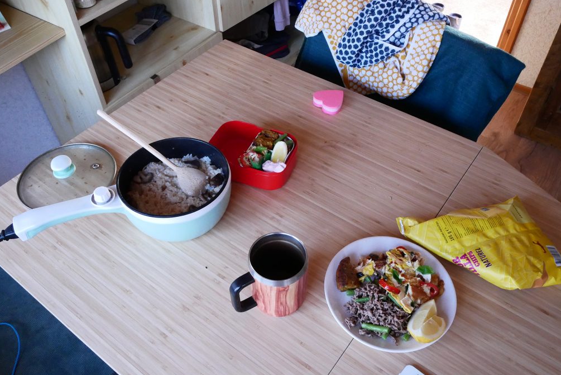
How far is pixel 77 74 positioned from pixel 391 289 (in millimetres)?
1354

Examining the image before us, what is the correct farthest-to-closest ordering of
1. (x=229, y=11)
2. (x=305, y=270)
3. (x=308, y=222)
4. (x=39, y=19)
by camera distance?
(x=229, y=11)
(x=39, y=19)
(x=308, y=222)
(x=305, y=270)

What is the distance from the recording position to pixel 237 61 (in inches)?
52.3

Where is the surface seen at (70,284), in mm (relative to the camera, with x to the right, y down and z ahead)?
(-397, 182, 867)

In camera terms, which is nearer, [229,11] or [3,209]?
[3,209]

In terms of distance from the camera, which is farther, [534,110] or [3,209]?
[534,110]

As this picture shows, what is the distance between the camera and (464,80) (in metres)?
1.24

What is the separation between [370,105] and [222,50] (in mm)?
478

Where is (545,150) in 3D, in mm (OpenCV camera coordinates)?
(1337, -186, 2314)

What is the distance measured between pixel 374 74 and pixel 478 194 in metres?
0.51

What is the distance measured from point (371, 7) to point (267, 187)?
648 mm

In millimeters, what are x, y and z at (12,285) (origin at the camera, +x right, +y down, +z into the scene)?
(-1005, 366, 1720)

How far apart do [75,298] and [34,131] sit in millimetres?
1364

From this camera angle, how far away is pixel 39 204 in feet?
3.25

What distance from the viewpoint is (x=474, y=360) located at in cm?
77

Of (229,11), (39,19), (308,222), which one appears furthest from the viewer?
(229,11)

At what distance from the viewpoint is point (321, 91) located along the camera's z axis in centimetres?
120

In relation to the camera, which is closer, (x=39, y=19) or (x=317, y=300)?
(x=317, y=300)

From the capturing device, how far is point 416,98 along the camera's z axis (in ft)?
4.44

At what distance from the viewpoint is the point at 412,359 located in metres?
0.77

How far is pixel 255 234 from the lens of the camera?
0.94 meters

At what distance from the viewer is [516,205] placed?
91 cm

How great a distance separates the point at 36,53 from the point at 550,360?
1.81 metres
